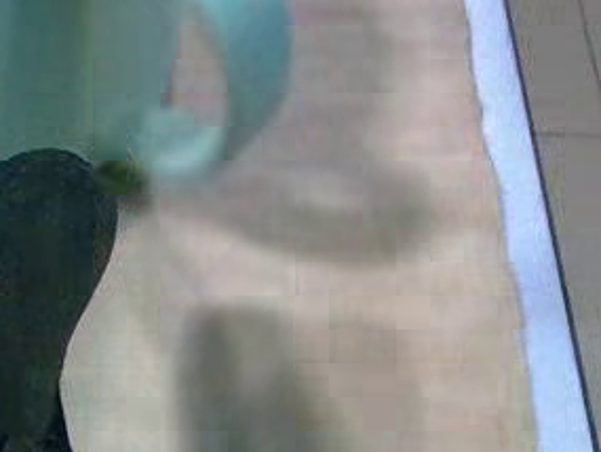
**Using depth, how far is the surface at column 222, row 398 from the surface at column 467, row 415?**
~0.041 m

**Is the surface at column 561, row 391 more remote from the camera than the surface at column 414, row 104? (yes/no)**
No

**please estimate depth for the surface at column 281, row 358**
~0.151 m

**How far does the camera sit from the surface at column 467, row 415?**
~0.148 m

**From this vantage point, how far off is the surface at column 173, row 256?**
~0.159 m

